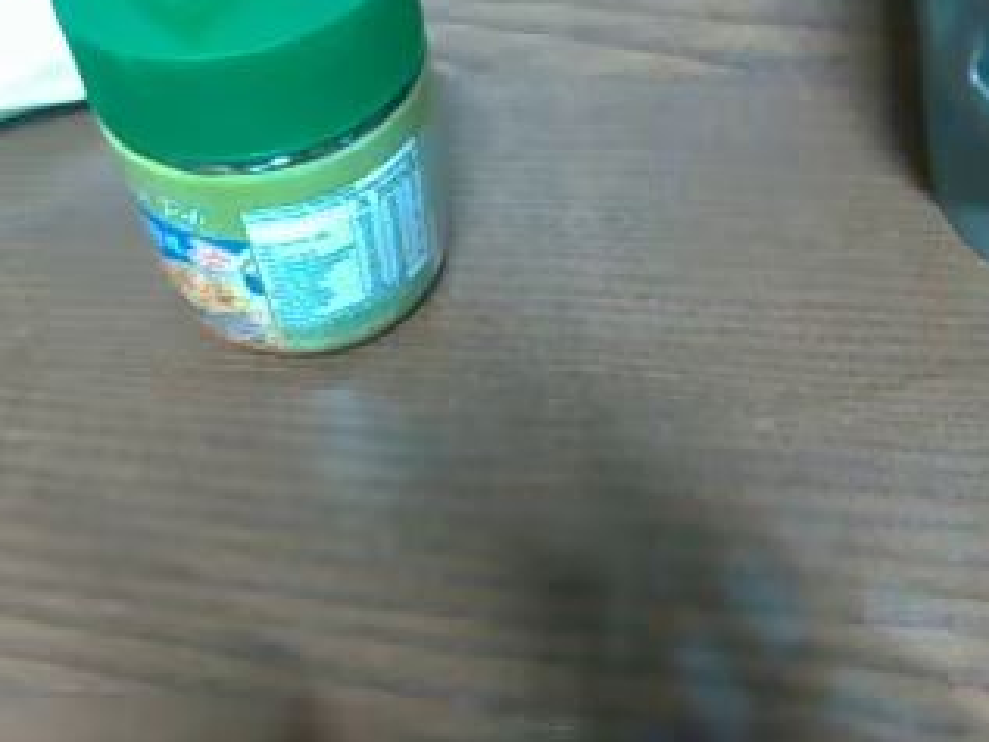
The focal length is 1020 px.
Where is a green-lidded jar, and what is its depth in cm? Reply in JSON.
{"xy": [238, 4], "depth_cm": 17.5}
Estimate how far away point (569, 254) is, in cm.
24.8
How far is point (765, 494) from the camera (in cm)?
21.0
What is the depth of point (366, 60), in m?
0.181
